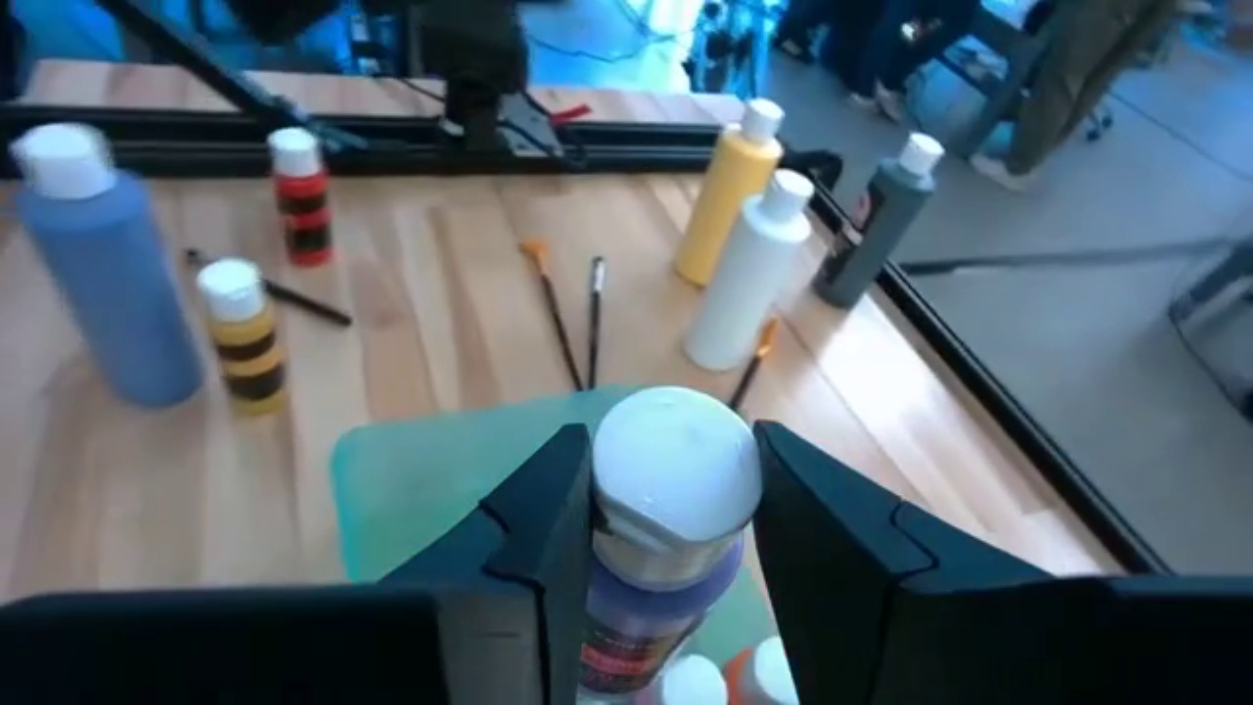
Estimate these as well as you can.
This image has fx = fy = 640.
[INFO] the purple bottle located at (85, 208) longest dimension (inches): 6.4
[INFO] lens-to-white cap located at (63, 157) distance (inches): 10.8
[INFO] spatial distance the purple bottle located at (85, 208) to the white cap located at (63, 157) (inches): 0.9
